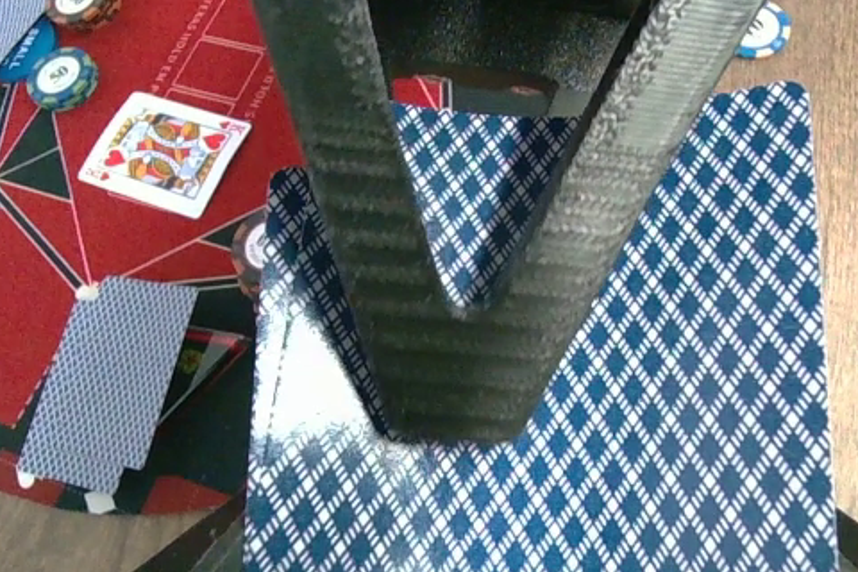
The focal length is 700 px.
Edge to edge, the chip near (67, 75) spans 4.0 cm.
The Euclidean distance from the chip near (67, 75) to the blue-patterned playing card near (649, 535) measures 46.2 cm.
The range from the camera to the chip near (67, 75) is 41.0 cm.
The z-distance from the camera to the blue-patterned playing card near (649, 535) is 6.9 cm.
